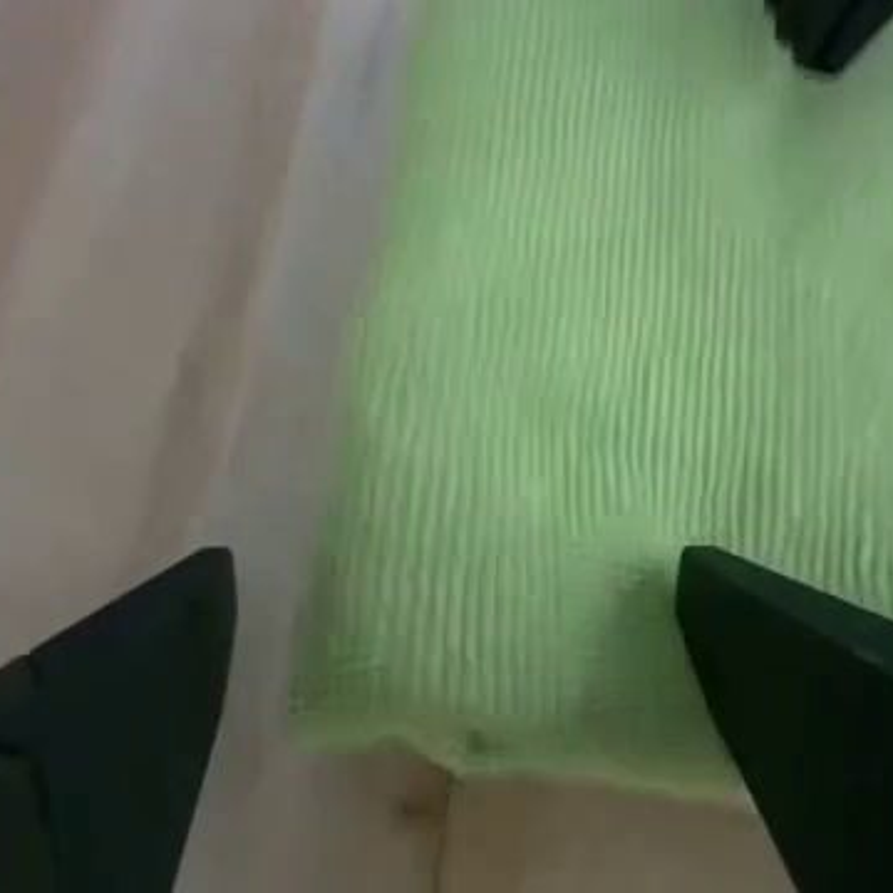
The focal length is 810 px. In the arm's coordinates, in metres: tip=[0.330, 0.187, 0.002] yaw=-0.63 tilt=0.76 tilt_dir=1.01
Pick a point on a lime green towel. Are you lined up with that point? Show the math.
Lime green towel: pixel (780, 321)
Where the gripper would land if it went straight down: (480, 581)
Gap right in the picture ≈ 0.050 m
Gap up in the picture ≈ 0.042 m
Picture right, in the arm's axes = (cos(yaw), sin(yaw)) = (cos(-0.63), sin(-0.63)) = (0.808, -0.589)
Picture up, in the arm's axes = (-sin(yaw), cos(yaw)) = (0.589, 0.808)
Move = gap right × picture right + gap up × picture up = 0.050 × (0.808, -0.589) + 0.042 × (0.589, 0.808) = (0.065, 0.004) m
New position = tip + move = (0.330, 0.187) + (0.065, 0.004) = (0.395, 0.191) m
Distance to move = √(0.065² + 0.004²) = 0.065 m
Lined up (within 0.02 m)? 0.065 ≥ 0.02, so no
